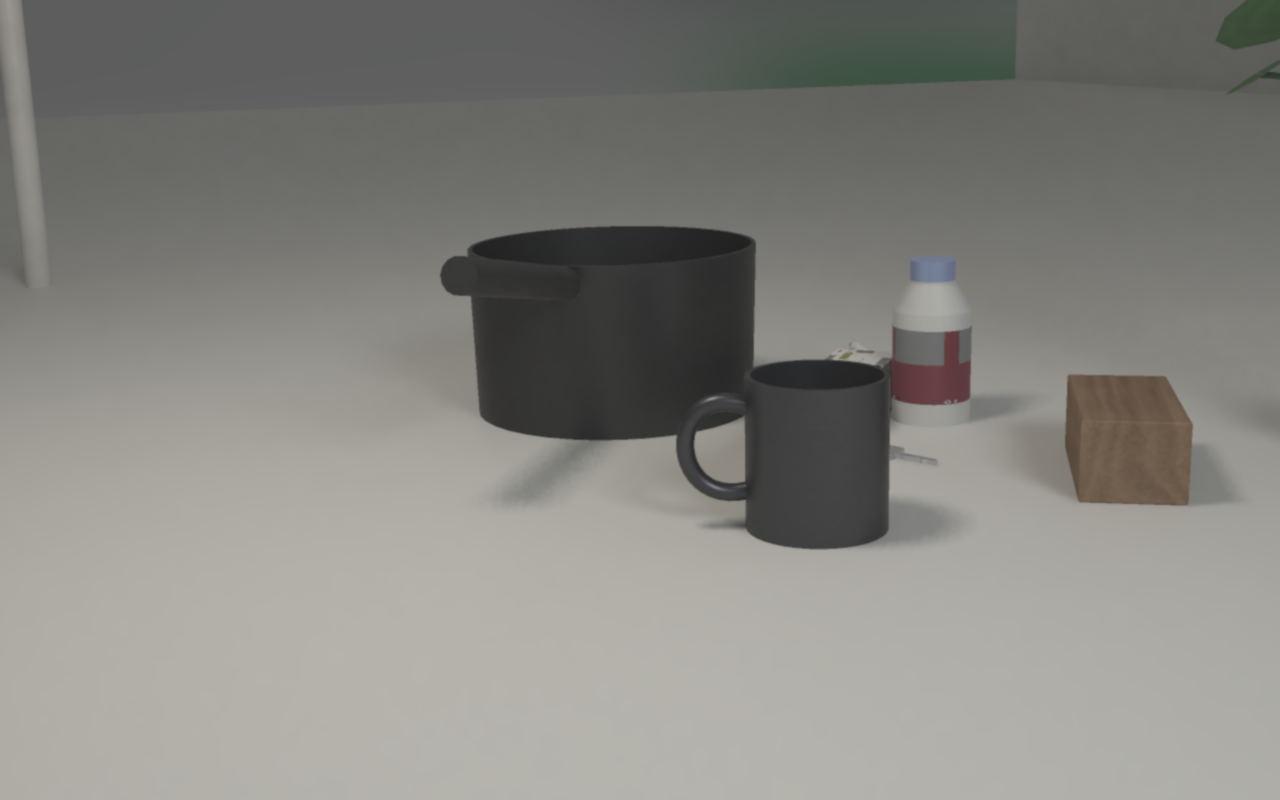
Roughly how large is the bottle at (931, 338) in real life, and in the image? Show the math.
Actual size ≈ 11.2 cm
Endpoints: (930, 426), (933, 256)
Apparent size = √((933 - 930)² + (426 - 256)²) = 170 px
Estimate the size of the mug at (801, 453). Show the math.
Actual size ≈ 11.2 cm
Endpoints: (676, 452), (889, 454)
Apparent size = √((889 - 676)² + (454 - 452)²) = 213 px
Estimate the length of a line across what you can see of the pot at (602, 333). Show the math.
Actual size ≈ 19.0 cm
Endpoints: (473, 333), (753, 333)
Apparent size = 753 - 473 = 280 px
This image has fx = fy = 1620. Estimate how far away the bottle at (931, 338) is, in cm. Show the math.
Distance from the camera = focal length × actual size / apparent size = 1620 × 11.2 / 170 = 106.7 cm
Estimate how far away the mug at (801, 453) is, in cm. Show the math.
Distance from the camera = focal length × actual size / apparent size = 1620 × 11.2 / 213 = 85.2 cm
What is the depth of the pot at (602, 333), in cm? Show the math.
Distance from the camera = focal length × actual size / apparent size = 1620 × 19.0 / 280 = 109.9 cm
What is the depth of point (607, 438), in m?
1.059
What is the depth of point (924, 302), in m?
1.059
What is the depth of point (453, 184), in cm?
271.9
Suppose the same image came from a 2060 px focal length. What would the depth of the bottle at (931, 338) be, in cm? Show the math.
Distance from the camera = focal length × actual size / apparent size = 2060 × 11.2 / 170 = 135.7 cm
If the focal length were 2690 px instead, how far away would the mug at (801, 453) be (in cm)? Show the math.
Distance from the camera = focal length × actual size / apparent size = 2690 × 11.2 / 213 = 141.4 cm
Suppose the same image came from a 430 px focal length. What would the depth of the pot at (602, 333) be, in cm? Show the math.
Distance from the camera = focal length × actual size / apparent size = 430 × 19.0 / 280 = 29.2 cm
